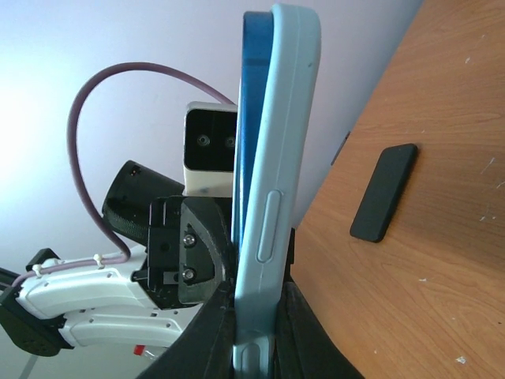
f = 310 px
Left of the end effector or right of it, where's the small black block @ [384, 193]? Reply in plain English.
From the hand's current position, the small black block @ [384, 193] is to the right.
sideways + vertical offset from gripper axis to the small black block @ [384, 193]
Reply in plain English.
The in-plane displacement from the gripper axis to the small black block @ [384, 193] amounts to 0.178 m right and 0.131 m down.
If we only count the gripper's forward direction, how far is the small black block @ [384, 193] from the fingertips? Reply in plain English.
In the pointing direction, the distance still to close between the jaws and the small black block @ [384, 193] is 0.308 m.
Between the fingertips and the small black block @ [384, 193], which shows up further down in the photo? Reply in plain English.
The fingertips are further down in the photo.
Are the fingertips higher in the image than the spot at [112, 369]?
Yes.
